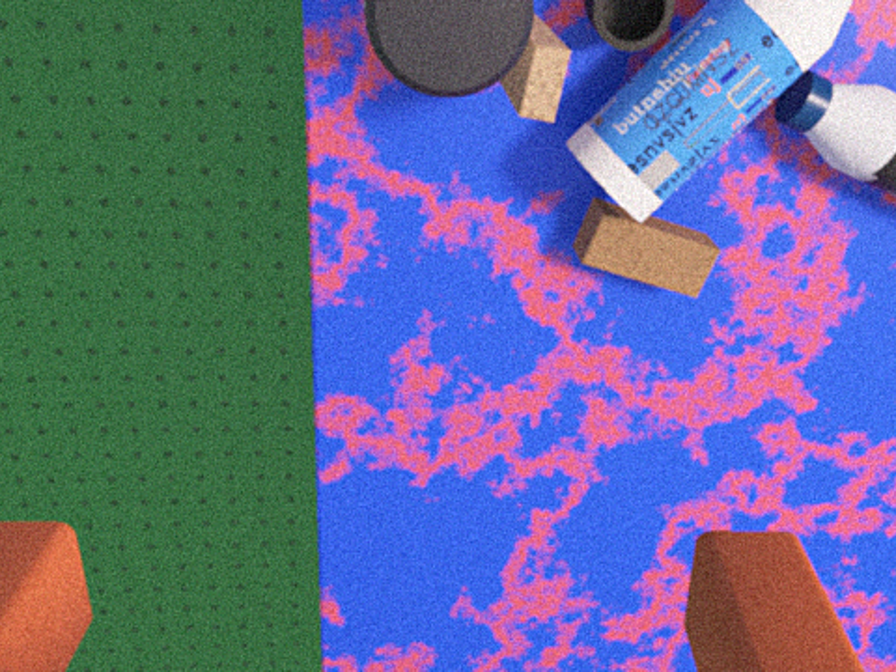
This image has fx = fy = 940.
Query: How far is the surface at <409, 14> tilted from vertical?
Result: Around 90°
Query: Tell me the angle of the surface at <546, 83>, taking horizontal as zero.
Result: Around 0°
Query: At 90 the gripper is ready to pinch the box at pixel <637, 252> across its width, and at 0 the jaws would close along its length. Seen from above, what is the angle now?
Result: Around 19°
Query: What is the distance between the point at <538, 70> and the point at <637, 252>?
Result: Around 152 millimetres
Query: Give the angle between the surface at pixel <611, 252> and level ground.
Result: Around 0°
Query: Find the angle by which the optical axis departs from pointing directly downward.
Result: Around 28°
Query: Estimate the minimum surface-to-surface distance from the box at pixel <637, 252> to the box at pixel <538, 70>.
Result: Around 81 millimetres
